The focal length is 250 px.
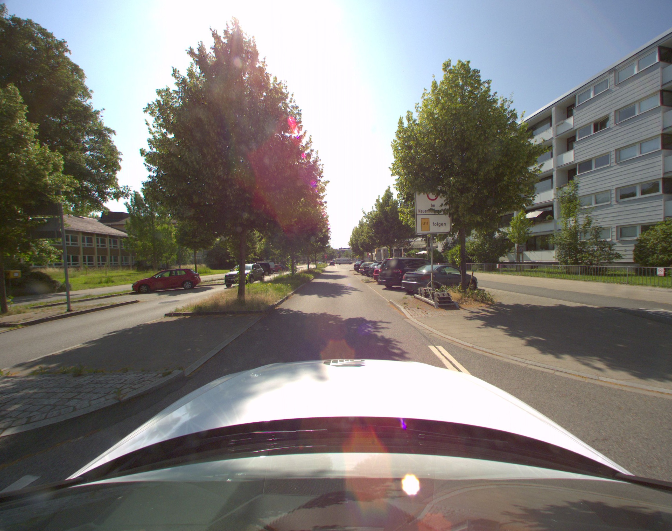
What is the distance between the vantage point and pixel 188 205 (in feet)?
26.0

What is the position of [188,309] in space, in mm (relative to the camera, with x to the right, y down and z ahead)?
(-4606, 1357, 7605)

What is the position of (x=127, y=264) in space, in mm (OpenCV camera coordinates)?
(-48285, -7, 56829)

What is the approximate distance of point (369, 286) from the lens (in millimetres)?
14367

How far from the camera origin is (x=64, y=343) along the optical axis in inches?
197

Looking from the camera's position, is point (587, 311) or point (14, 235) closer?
point (587, 311)

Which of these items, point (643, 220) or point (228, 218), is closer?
point (228, 218)

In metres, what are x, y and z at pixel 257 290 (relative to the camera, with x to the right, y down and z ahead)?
(-3.31, 1.02, 9.96)

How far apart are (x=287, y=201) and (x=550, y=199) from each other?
80.6 ft

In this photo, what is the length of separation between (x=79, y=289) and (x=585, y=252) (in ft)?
115

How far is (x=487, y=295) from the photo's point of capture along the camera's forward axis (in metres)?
8.66

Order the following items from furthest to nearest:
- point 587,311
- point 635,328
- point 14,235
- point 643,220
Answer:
1. point 643,220
2. point 14,235
3. point 587,311
4. point 635,328

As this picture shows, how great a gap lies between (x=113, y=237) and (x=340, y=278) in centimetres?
5781

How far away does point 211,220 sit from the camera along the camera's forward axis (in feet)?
26.1

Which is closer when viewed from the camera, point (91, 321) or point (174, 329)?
point (174, 329)

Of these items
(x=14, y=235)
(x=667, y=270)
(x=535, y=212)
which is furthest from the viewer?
(x=535, y=212)

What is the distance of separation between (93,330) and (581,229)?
25.4 meters

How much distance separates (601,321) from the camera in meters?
5.43

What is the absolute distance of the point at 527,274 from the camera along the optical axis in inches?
662

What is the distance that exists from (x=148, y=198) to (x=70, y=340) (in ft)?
14.5

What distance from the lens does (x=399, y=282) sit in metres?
13.1

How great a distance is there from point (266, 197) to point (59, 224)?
7.88 metres

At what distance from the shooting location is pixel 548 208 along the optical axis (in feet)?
85.6
